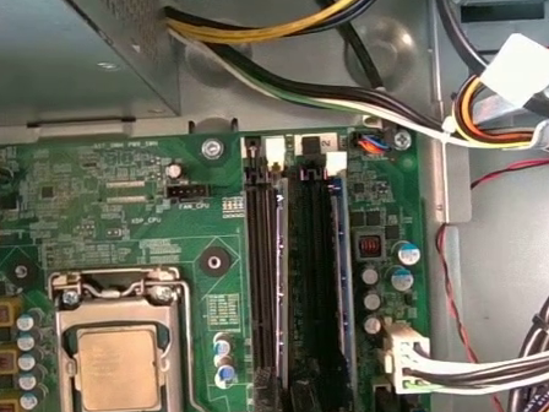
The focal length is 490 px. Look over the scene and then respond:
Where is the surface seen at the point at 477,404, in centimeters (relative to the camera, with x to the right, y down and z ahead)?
(8.5, 8.3, 20.8)

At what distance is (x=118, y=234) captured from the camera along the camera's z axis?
18.7 cm

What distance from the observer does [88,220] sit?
187 mm

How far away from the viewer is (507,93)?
5.09 inches

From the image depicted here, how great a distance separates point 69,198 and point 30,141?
0.029 metres

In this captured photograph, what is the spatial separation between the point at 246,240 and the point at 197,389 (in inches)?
2.40

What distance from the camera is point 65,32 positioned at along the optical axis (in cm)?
9.4

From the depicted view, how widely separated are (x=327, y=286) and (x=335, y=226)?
0.024 metres

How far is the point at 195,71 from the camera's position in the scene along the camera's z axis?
198 millimetres

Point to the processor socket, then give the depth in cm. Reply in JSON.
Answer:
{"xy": [113, 369], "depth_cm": 18.2}

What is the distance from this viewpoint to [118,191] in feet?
0.616

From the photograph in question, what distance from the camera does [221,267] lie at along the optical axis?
189 millimetres

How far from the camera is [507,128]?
6.80 inches

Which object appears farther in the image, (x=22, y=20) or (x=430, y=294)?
(x=430, y=294)

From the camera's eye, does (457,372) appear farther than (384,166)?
No

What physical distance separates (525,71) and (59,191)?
16.2cm

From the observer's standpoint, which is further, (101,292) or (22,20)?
(101,292)

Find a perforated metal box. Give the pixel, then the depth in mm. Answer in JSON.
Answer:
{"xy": [10, 5], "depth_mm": 80}

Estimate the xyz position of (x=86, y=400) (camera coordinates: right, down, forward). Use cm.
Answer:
(-7.2, 7.4, 18.2)
